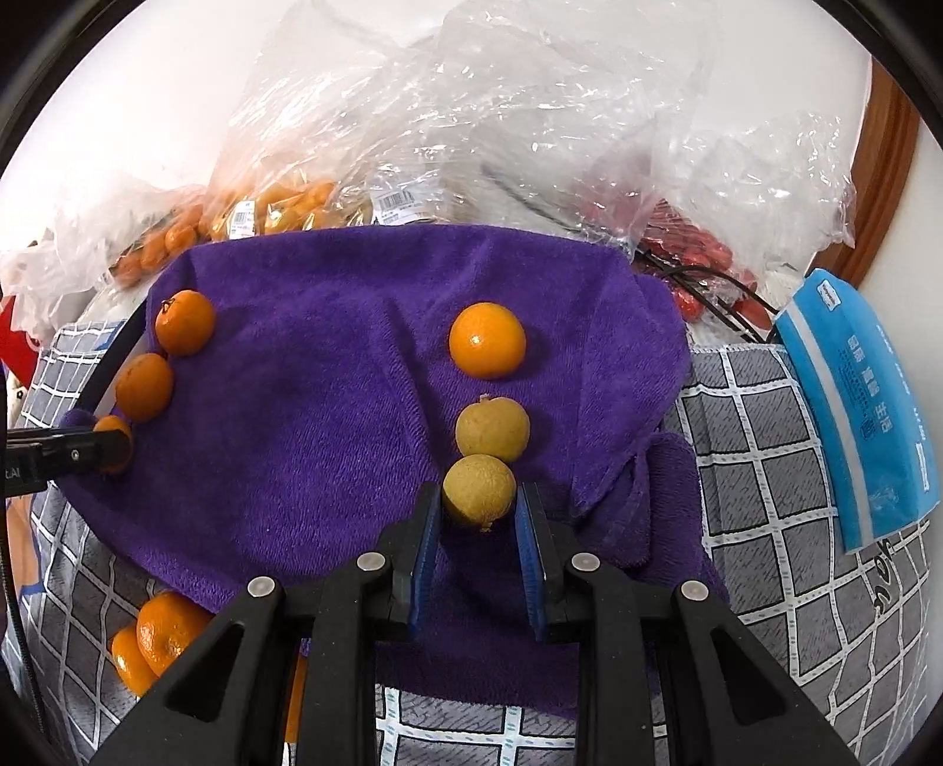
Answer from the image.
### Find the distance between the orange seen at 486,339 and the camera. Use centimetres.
Maybe 15.0 cm.

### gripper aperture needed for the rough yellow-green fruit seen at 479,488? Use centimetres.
roughly 2.3 cm

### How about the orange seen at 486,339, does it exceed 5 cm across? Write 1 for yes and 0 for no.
0

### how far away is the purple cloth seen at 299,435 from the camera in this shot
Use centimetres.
Depth: 15.0 cm.

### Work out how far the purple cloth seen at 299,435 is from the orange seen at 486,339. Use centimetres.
About 9.4 cm.

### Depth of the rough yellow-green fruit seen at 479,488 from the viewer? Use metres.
I'd estimate 0.111 m.

